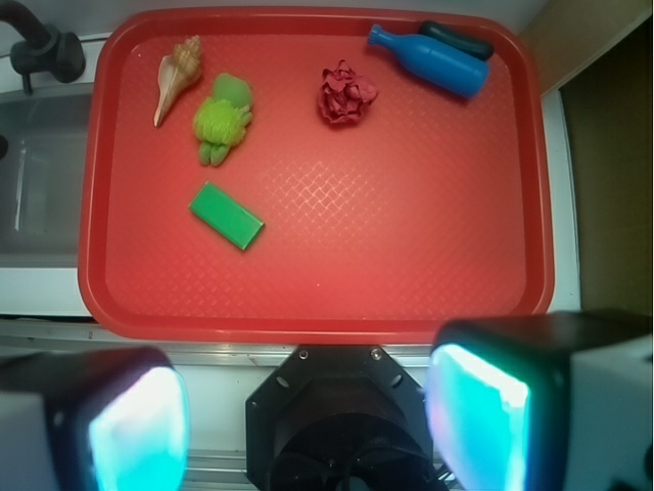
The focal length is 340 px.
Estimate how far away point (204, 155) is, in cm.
29.7
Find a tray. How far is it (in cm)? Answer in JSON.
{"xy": [410, 255], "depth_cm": 29.8}
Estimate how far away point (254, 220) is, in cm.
29.1
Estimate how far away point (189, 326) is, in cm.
28.1
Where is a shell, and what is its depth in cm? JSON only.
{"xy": [178, 75], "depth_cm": 29.2}
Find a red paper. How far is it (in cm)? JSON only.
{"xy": [346, 93], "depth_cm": 29.0}
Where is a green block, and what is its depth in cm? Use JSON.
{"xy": [226, 216], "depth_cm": 29.2}
